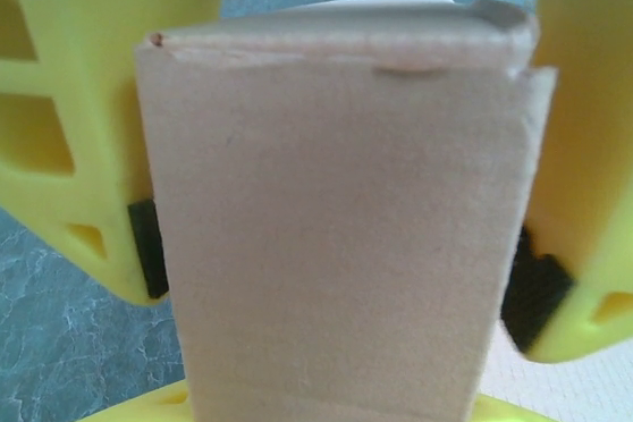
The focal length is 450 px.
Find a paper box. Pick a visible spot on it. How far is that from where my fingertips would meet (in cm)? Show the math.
Where the fingertips would meet: pixel (317, 401), depth ≈ 9.4 cm
Paper box: pixel (344, 149), depth ≈ 4.3 cm
Ahead = object depth - fingertip depth = 4.3 - 9.4 = -5.1 cm
Right of the fingertips ≈ 0.2 cm
Down from the fingertips ≈ -4.3 cm
Straight-line distance = √(ahead² + right² + down²) = √((-5.1)² + 0.2² + (-4.3)²) = 6.7 cm
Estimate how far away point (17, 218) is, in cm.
5.9
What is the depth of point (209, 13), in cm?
7.5
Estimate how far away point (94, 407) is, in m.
0.209
